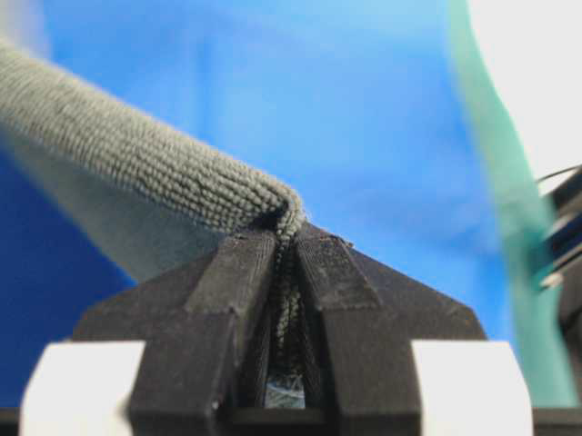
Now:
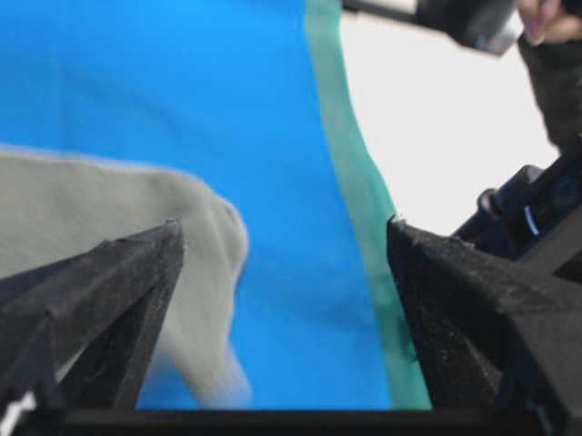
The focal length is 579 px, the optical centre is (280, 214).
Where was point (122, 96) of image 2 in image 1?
[250, 34]
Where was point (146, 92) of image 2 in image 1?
[273, 29]
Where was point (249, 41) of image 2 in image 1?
out of view
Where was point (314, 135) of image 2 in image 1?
[440, 68]
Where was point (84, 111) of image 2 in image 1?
[216, 49]
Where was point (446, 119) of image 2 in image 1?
[580, 49]
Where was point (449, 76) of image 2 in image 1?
out of view
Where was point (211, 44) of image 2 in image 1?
out of view
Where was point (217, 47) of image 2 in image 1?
out of view
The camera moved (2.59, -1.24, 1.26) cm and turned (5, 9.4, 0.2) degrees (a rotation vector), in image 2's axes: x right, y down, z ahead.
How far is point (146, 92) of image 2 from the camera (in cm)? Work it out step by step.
In image 1: (273, 29)
Lens distortion: small
With the camera's turn undone = (273, 29) rotated by (-5, -9.4, -0.2) degrees = (178, 81)
Disparity in x = 178 - 146 = 32 px
Pixels from centre = 178 - 280 = -102 px
Depth = (focal length * move right - pixels from centre * move ahead) / disparity = (579 * 2.59 - (-102) * 1.26) / 32 = (1499.61 - (-128.52)) / 32 = 1628.13 / 32 = 50.9 cm
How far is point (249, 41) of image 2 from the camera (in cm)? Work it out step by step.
In image 1: out of view, so can't triangulate
Depth by eye ~ 59.6 cm
